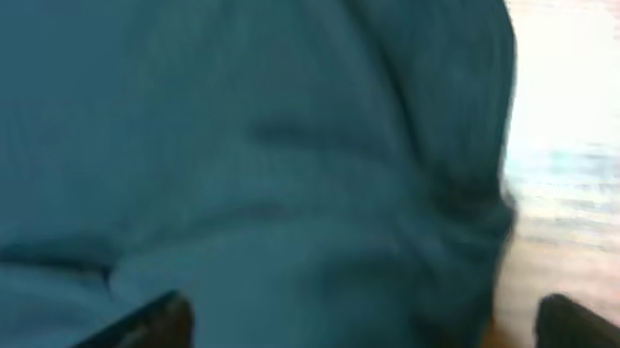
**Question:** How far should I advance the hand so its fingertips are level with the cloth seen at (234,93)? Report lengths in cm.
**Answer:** 13.6 centimetres

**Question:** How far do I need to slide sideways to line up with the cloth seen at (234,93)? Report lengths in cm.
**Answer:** left by 6.7 centimetres

